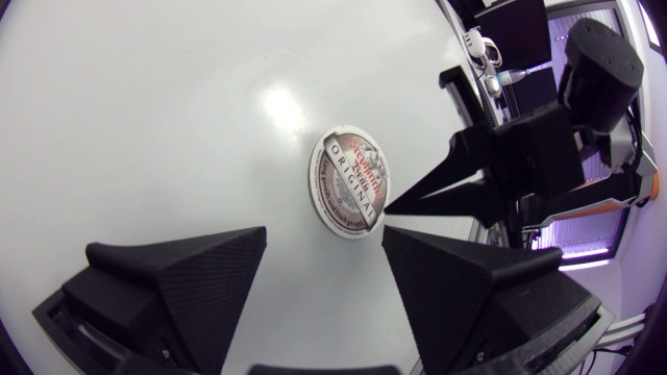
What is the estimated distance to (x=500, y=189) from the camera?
0.127m

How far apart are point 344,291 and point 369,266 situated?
3.6 cm

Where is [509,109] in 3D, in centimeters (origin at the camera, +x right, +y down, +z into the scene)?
(136.9, -43.6, 129.6)

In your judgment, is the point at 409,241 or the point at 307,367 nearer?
the point at 409,241

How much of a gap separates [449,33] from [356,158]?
73.1 cm

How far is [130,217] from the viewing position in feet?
0.318

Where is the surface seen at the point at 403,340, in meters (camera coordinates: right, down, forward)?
(0.103, 0.215, 0.229)

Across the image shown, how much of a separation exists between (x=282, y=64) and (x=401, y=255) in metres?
0.162

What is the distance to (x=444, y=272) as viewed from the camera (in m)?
0.065

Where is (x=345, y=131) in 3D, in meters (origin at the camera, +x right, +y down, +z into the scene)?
(0.021, -0.034, 0.209)

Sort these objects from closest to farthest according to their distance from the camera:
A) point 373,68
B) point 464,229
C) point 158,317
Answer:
point 158,317
point 373,68
point 464,229

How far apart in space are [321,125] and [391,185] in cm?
10.3

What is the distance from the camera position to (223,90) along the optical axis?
5.64 inches

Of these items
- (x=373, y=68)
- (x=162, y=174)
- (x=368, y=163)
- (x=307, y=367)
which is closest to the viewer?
(x=162, y=174)

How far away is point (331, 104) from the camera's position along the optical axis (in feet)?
0.669

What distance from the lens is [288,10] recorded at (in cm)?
18.9

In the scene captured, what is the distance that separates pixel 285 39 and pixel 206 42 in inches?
2.80

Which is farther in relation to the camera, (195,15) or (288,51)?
(288,51)

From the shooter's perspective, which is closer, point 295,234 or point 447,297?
point 447,297

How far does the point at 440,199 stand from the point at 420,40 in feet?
1.288

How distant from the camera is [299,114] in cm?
18.1

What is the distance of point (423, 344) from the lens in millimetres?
69

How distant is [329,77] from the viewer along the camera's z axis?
0.208m
